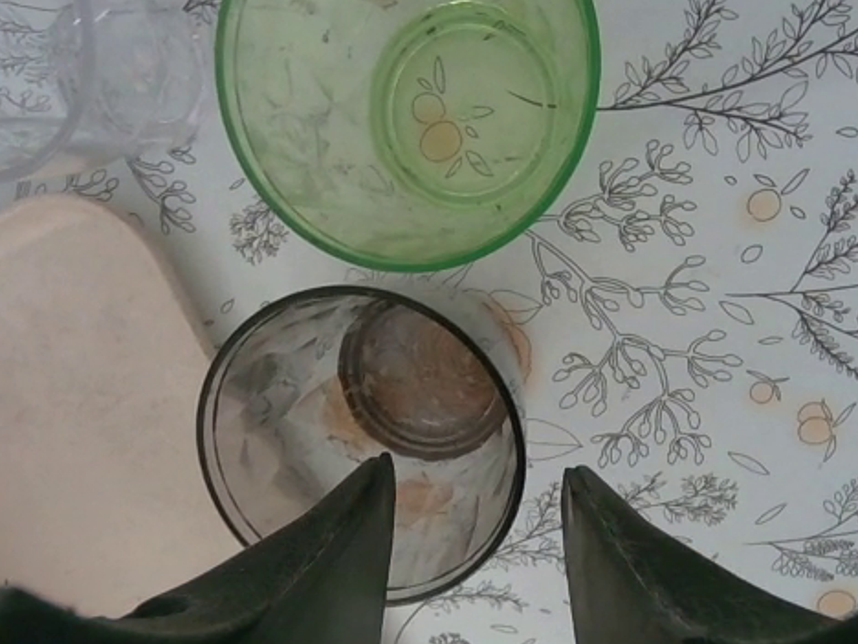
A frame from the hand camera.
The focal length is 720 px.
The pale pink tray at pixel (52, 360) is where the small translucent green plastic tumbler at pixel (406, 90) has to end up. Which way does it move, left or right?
left
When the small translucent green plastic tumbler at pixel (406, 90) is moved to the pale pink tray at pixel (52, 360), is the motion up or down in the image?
down
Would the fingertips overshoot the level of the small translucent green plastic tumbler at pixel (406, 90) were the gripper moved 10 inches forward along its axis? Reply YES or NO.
YES
